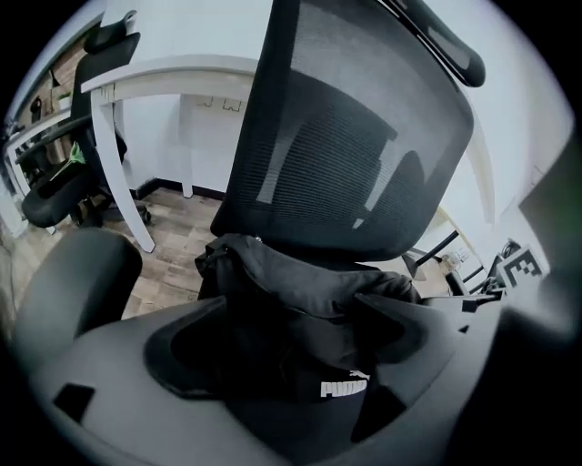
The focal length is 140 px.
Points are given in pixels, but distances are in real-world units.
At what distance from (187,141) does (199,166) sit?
15.7cm

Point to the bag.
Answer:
(309,306)

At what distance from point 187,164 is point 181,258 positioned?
1.807 ft

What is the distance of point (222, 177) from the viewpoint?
2.430 feet

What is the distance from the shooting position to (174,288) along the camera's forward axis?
443mm

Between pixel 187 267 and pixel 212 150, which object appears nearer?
pixel 187 267

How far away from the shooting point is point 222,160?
2.221 feet

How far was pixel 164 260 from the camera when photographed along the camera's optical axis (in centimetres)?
49.3

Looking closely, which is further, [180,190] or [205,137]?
[180,190]

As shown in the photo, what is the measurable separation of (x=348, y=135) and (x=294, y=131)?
6.4cm

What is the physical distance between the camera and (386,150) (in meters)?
0.145

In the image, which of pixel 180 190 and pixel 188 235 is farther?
pixel 180 190

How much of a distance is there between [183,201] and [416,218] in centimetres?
109.2

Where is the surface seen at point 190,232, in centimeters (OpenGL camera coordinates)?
(-52.7, -0.5, -62.6)

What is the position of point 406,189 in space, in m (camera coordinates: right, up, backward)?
(0.194, 0.070, -0.184)

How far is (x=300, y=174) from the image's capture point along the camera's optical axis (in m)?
0.158

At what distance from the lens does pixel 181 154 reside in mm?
610

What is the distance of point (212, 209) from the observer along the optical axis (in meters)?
0.768
